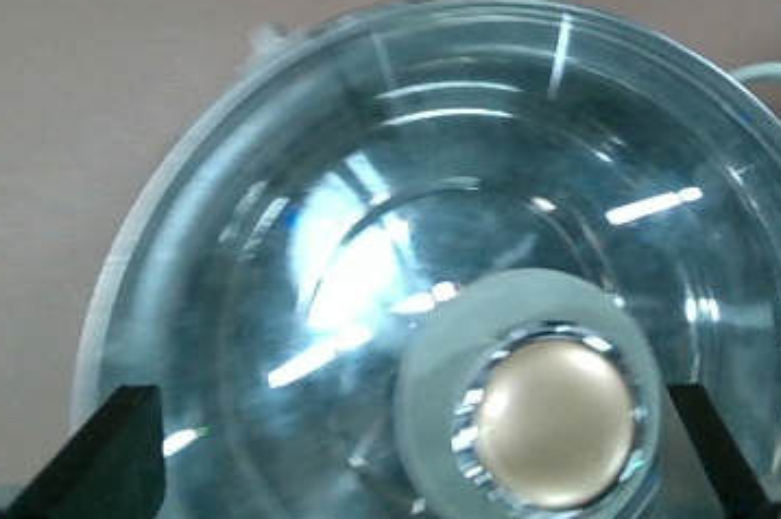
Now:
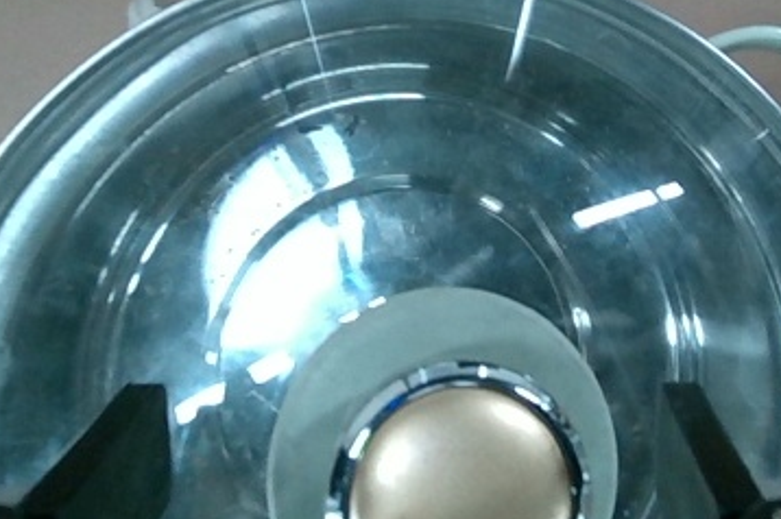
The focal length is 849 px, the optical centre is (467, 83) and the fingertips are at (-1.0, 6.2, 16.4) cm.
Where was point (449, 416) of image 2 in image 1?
[544, 361]
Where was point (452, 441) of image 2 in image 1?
[548, 378]
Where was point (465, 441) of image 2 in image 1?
[558, 378]
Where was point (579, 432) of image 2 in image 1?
[641, 372]
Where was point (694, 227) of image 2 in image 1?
[713, 226]
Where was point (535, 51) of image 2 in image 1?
[576, 74]
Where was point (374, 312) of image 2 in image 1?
[472, 287]
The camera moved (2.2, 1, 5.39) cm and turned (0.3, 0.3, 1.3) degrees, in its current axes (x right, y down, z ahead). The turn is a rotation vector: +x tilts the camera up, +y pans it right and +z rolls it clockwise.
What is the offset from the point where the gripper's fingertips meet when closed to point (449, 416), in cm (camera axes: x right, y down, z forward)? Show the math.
Same point in image 1: (544, 361)
Lens distortion: small
With the camera's turn undone = (544, 361) rotated by (-0.3, -0.3, -1.3) degrees = (546, 364)
Disparity in x = 546 − 449 = 97 px
Pixels from centre = 546 − 467 = 79 px
Depth = (focal length × move right − pixels from centre × move ahead) ÷ disparity = (849 × 2.2 − 79 × 5.39) ÷ 97 = (1867.8 − 425.81) ÷ 97 = 1441.99 ÷ 97 = 14.9 cm
Right of the camera = (x − centre x) × depth ÷ focal length = (449 − 467) × 14.9 ÷ 849 = -0.3 cm
Down from the camera = (y − centre y) × depth ÷ focal length = (416 − 83) × 14.9 ÷ 849 = 5.8 cm
From the fingertips = (right, down, depth) − fingertips = (-0.3, 5.8, 14.9) − (-1.0, 6.2, 16.4) = (0.7, -0.4, -1.5) cm
Between the fingers? yes
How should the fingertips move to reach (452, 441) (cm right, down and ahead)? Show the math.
Same point in image 1: (548, 378)
Lens distortion: small
With the camera's turn undone = (548, 378) rotated by (-0.3, -0.3, -1.3) degrees = (550, 381)
Disparity in x = 550 − 452 = 98 px
Pixels from centre = 550 − 467 = 83 px
Depth = (focal length × move right − pixels from centre × move ahead) ÷ disparity = (849 × 2.2 − 83 × 5.39) ÷ 98 = (1867.8 − 447.37) ÷ 98 = 1420.43 ÷ 98 = 14.5 cm
Right of the camera = (x − centre x) × depth ÷ focal length = (452 − 467) × 14.5 ÷ 849 = -0.3 cm
Down from the camera = (y − centre y) × depth ÷ focal length = (441 − 83) × 14.5 ÷ 849 = 6.1 cm
From the fingertips = (right, down, depth) − fingertips = (-0.3, 6.1, 14.5) − (-1.0, 6.2, 16.4) = (0.7, -0.1, -1.9) cm
Between the fingers? yes
